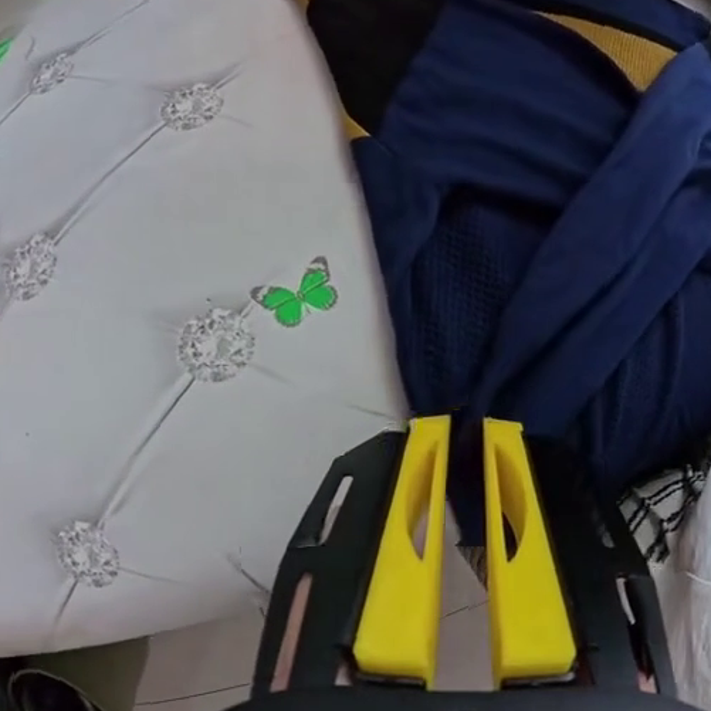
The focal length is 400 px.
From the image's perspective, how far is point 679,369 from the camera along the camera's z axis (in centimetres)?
19.6

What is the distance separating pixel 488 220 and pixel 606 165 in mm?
97

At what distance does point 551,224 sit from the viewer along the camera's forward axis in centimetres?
19.5

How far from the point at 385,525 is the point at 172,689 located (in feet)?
3.940

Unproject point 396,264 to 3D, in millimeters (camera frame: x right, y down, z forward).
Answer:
(17, -41, 177)

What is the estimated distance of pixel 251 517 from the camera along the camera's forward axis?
0.167m

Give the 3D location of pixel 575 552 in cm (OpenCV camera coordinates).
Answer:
(4.3, 3.9, 6.4)

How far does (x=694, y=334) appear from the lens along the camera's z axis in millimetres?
203

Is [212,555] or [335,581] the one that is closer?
[335,581]

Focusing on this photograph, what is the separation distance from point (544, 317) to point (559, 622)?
0.495 ft

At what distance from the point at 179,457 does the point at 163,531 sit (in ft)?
0.111

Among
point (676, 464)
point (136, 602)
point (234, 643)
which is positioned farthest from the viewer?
point (234, 643)

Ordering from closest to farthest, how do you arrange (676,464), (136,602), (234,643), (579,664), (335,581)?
(579,664) < (335,581) < (136,602) < (676,464) < (234,643)

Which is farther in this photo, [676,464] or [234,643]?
[234,643]

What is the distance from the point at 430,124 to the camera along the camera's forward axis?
0.624ft

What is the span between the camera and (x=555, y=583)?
0.059m

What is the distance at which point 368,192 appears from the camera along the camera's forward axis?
0.615 ft

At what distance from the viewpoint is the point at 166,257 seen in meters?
0.178

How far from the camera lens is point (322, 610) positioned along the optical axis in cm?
6.5

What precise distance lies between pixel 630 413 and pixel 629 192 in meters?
0.139

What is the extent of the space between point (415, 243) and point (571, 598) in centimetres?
15.4

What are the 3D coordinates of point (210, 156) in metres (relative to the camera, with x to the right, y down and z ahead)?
(-0.075, -0.098, 0.186)
